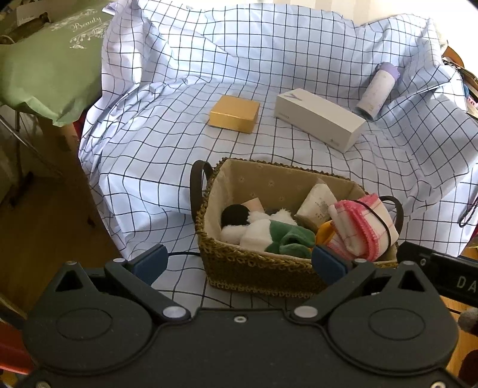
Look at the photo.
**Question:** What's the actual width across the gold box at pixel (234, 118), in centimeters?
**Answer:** 8.8 cm

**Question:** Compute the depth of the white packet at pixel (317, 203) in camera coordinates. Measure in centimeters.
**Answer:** 30.5 cm

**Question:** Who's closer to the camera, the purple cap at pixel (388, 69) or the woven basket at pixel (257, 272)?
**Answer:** The woven basket

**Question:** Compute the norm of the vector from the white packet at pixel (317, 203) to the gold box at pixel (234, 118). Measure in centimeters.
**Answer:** 21.5 cm

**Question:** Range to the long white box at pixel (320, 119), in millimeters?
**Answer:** 389 mm

